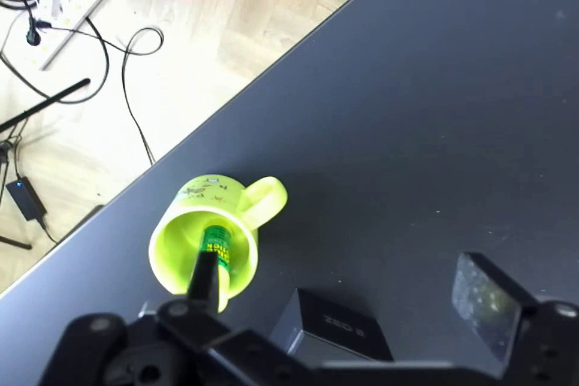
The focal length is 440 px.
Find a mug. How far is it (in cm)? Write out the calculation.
Pixel: (214, 204)
Endpoints: (167, 210), (257, 250)
Size in pixels = sqrt((257 - 167)**2 + (250 - 210)**2) = 98 px
Real size ~ 7.7 cm
Depth = focal length * real size / size in pixels = 440 * 7.7 / 98 = 34.6 cm
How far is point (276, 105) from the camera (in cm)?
40.0
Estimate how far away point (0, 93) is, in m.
1.141
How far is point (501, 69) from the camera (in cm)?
38.5
